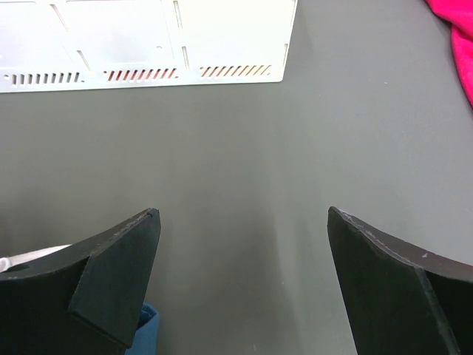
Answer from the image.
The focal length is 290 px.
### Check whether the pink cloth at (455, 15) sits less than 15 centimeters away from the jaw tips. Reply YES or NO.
NO

